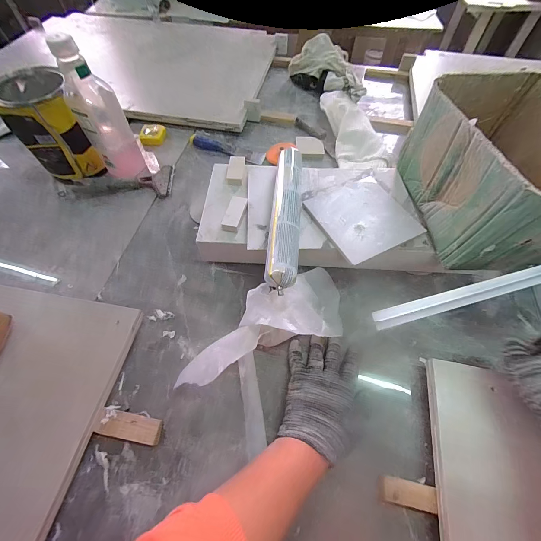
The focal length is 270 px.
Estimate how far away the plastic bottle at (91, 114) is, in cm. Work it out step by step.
Edges: (53, 33), (134, 179)
Physical span: about 33.3 cm
Span in pixels = sqrt((134 - 53)^2 + (179 - 33)^2) = 167 px
Depth = focal length * physical span / span in pixels = 270 * 33.3 / 167 = 53.8 cm
